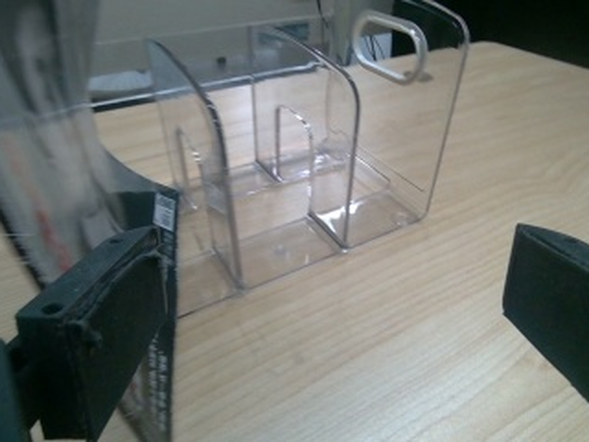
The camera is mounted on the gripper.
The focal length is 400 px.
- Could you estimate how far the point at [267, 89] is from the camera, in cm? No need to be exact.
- Approximately 31 cm.
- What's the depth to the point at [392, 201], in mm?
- 336 mm from the camera.
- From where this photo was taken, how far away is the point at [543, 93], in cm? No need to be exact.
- 54 cm from the camera.
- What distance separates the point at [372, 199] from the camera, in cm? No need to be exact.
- Estimated at 34 cm.
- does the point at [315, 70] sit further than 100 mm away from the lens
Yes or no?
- yes
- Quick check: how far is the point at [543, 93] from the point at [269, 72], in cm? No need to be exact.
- Around 43 cm, point to point.
